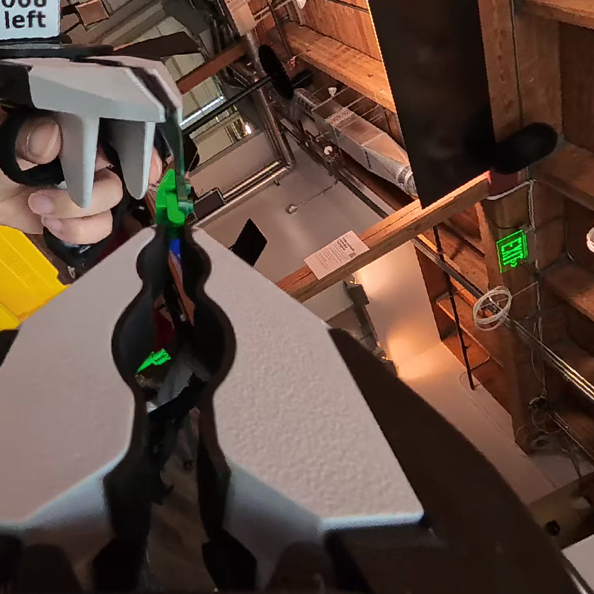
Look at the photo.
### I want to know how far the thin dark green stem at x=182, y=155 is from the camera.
161mm.

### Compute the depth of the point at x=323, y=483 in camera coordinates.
72mm.

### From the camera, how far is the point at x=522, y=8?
3282mm.

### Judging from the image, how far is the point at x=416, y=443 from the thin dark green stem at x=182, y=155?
117mm.

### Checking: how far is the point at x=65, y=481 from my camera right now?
64mm.

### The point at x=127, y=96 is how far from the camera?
164mm.

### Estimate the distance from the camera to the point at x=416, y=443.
80mm.

